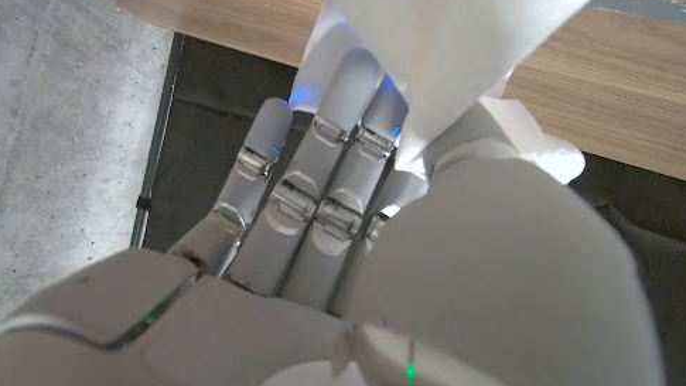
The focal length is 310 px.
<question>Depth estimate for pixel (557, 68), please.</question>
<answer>~0.324 m</answer>
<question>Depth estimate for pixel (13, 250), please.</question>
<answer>~0.498 m</answer>
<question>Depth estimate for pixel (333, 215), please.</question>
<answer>~0.105 m</answer>
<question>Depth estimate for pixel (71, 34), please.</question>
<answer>~0.506 m</answer>
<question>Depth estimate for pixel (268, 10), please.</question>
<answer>~0.407 m</answer>
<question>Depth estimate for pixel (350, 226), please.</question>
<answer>~0.105 m</answer>
